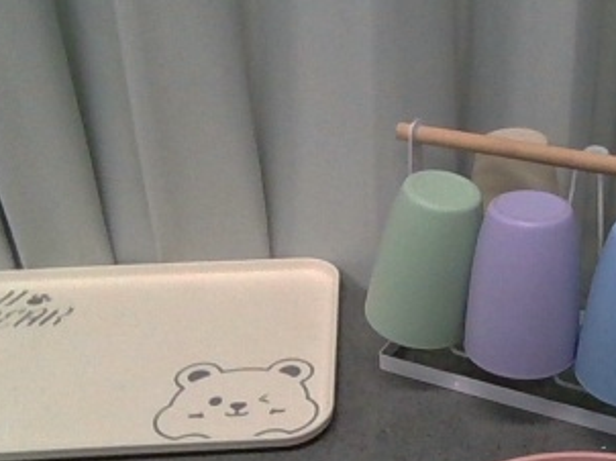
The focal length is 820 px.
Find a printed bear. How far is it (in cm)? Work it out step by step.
Position in the image: (253, 402)
Endpoints: (167, 404), (308, 397)
Apparent size = √((308 - 167)² + (404 - 397)²) = 141 px
True size ≈ 10.4 cm
Depth = focal length × true size / apparent size = 820 × 10.4 / 141 = 60.5 cm
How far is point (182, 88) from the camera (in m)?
0.666
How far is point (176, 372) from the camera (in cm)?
63.5
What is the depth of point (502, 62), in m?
0.682
